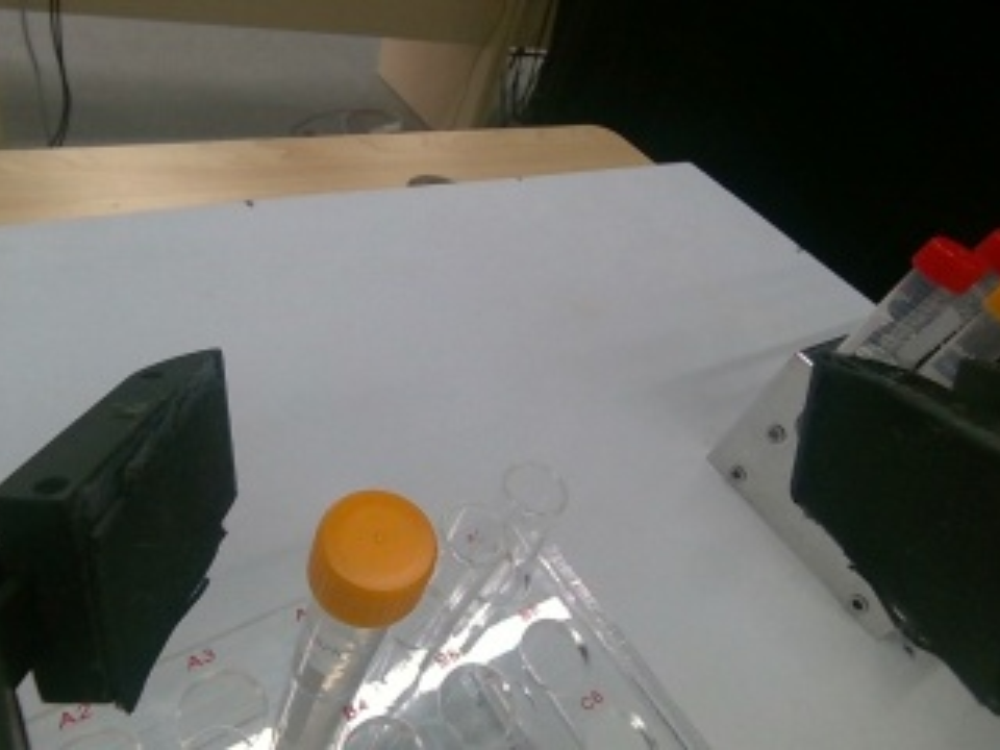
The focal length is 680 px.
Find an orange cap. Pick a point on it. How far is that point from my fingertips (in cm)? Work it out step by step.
Where the fingertips would meet: pixel (503, 387), depth ≈ 11.2 cm
Orange cap: pixel (373, 551), depth ≈ 11.2 cm
Forward = object depth - fingertip depth = 11.2 - 11.2 = 0.0 cm
Right of the fingertips ≈ -2.1 cm
Down from the fingertips ≈ 2.7 cm
Total distance = √(forward² + right² + down²) = √(0.0² + (-2.1)² + 2.7²) = 3.4 cm
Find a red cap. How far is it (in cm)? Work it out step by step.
Position in the image: (948, 264)
Edges: (924, 248), (973, 281)
Size in pixels = √((973 - 924)² + (281 - 248)²) = 59 px
Actual size ≈ 2.0 cm
Distance from the camera = focal length · actual size / size in pixels = 680 · 2.0 / 59 = 23.1 cm
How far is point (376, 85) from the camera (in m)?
2.268
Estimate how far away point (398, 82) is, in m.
2.241
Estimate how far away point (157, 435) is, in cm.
7.6
